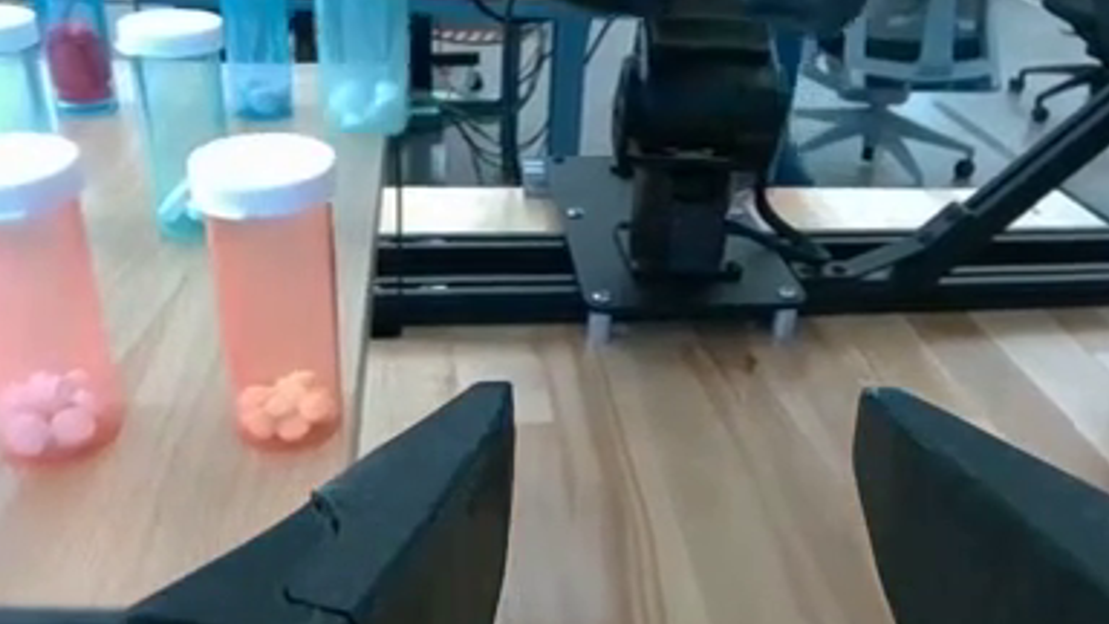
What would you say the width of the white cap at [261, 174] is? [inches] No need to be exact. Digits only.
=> 1
